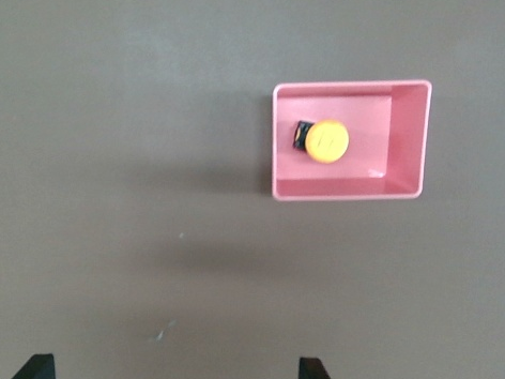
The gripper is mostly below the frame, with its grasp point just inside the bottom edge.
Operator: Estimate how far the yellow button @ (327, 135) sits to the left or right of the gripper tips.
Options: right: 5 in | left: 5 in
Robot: right: 5 in
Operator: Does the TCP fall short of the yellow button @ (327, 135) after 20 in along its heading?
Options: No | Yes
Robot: No
